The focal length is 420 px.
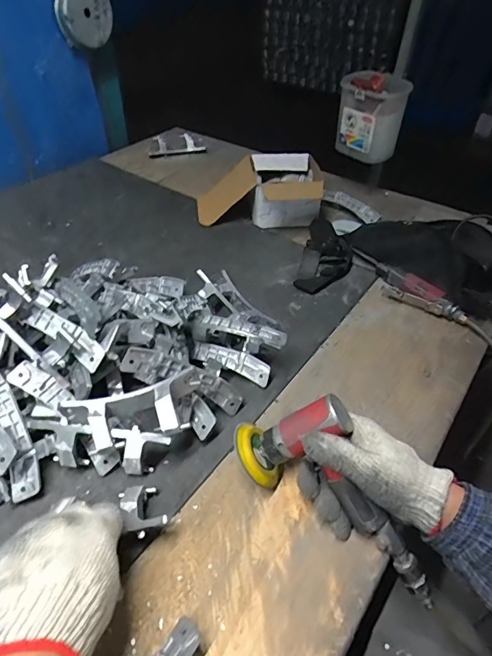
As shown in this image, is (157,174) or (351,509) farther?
(157,174)

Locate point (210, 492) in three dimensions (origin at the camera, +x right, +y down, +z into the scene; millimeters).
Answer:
(-40, 181, 460)

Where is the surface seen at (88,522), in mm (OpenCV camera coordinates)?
(-126, 155, 333)

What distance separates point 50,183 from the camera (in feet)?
3.247

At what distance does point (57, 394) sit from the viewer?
0.475 metres

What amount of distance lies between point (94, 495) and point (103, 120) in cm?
104.2

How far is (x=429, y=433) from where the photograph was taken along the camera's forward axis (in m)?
0.510

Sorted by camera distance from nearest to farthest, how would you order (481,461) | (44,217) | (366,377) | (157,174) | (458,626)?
(458,626), (366,377), (44,217), (157,174), (481,461)

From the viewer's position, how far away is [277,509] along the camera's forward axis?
44.8 cm

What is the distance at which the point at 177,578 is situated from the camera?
39.8 cm

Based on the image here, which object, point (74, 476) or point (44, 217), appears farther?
point (44, 217)

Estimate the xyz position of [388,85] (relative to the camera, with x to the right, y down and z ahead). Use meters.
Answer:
(0.323, -0.547, 0.946)

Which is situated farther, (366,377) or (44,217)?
(44,217)

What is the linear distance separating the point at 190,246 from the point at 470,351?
51.5cm

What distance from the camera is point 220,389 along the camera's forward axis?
520 mm

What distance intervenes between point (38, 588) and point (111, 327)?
0.925 feet

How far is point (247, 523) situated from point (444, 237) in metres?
0.548

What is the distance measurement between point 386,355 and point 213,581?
37.5 cm

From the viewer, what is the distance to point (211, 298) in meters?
0.645

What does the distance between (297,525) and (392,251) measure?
521 mm

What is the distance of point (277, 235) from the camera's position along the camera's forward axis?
844mm

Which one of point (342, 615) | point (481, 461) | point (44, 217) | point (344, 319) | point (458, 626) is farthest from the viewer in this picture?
point (481, 461)

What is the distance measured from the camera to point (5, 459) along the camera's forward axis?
0.423 m
